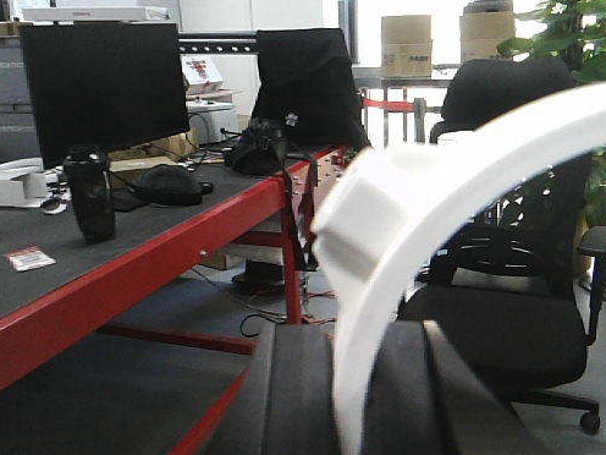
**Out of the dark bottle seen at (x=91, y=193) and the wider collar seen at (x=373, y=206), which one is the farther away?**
dark bottle

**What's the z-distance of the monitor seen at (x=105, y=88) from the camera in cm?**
151

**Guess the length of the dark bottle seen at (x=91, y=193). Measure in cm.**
22

